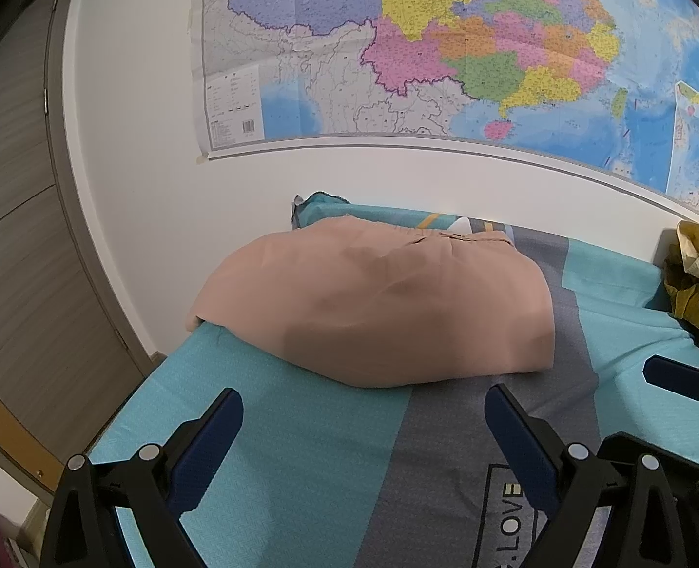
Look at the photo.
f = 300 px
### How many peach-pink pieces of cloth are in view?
Just one

### Let me know the depth of point (222, 214). Report lengths in cm.
58.3

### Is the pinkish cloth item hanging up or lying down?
It is lying down on the sheet.

### Please tell me the depth of the peach-pink garment at (375, 301) as seen from the camera. Report lengths in cm.
23.8

### Depth reading at point (533, 240), in cm?
36.7

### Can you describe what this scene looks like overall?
A peach-pink cloth item lies on a teal and grey sheet next to a white wall. A colourful map hangs on the wall, and a wooden door is on the left. Dark gripper parts are visible along the bottom and right edges, with part of a yellow-brown item at the far right.

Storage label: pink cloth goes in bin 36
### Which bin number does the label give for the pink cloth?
The label says bin 36.

